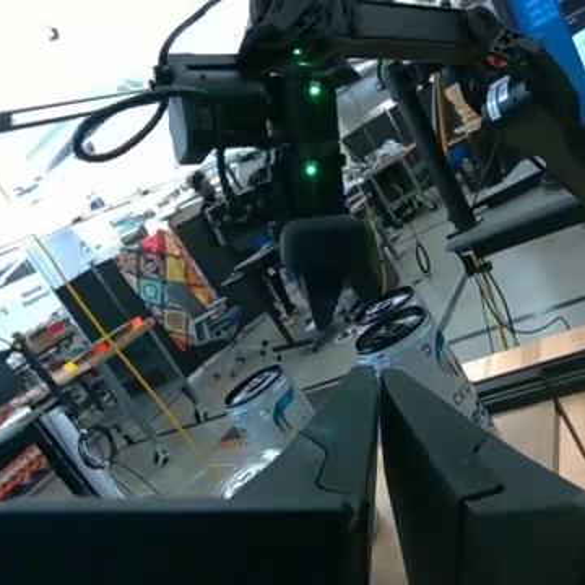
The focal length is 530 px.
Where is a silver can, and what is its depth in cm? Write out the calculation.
Pixel: (268, 408)
Edges: (241, 431), (297, 387)
Size in pixels = √((297 - 241)² + (431 - 387)²) = 71 px
True size ≈ 5.2 cm
Depth = focal length · true size / size in pixels = 530 · 5.2 / 71 = 38.8 cm
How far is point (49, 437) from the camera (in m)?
3.05
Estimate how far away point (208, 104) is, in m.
0.37
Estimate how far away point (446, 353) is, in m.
0.32
